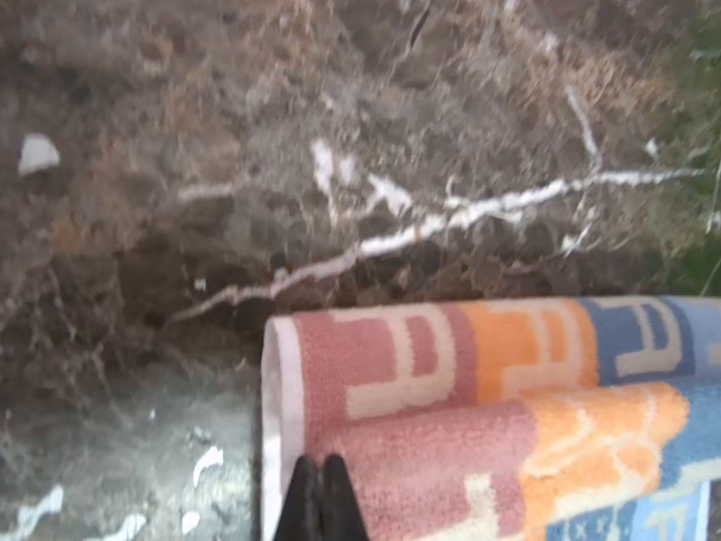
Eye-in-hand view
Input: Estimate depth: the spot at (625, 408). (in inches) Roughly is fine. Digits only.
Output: 6
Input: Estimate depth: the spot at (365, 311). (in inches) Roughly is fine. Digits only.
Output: 5
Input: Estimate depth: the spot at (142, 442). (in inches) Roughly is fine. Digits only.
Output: 5
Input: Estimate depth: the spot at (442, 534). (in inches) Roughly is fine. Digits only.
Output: 4
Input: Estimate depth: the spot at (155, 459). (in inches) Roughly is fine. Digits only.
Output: 5
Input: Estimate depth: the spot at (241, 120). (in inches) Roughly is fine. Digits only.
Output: 5
